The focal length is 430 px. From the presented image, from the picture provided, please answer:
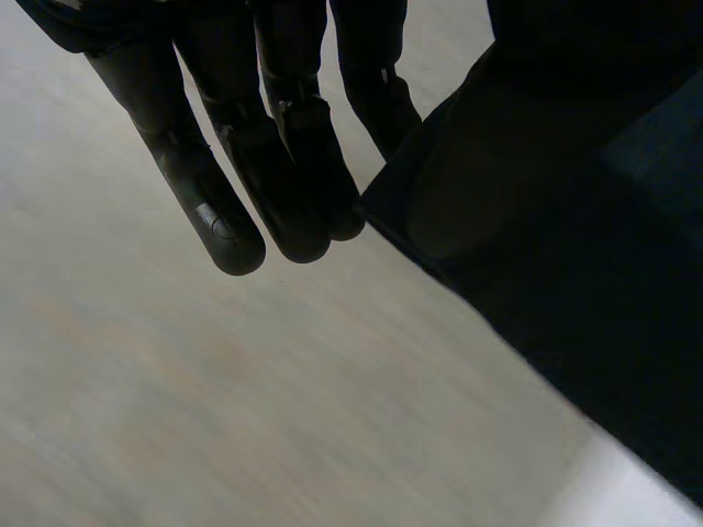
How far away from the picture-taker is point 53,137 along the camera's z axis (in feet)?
1.827

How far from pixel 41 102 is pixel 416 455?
65.7 centimetres

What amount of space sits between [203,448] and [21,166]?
1.401 feet

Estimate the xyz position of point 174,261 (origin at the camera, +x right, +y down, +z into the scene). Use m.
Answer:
(-0.221, -0.007, 0.532)

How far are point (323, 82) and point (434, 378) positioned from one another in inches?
16.27

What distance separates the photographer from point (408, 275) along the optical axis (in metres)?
0.538

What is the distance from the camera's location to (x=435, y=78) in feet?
1.931

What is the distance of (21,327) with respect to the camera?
0.513m

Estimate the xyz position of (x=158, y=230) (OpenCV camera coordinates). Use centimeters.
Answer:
(-24.3, -4.7, 53.9)

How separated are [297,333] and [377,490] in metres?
0.203

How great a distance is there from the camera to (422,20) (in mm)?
605

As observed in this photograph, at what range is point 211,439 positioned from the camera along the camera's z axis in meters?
0.497

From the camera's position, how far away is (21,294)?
520 millimetres

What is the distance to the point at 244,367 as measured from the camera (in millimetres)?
512

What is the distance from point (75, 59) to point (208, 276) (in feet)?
1.171

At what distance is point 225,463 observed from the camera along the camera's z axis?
1.614 feet

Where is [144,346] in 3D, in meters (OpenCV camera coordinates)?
(-0.249, 0.095, 0.513)

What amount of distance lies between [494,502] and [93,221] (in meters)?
0.591
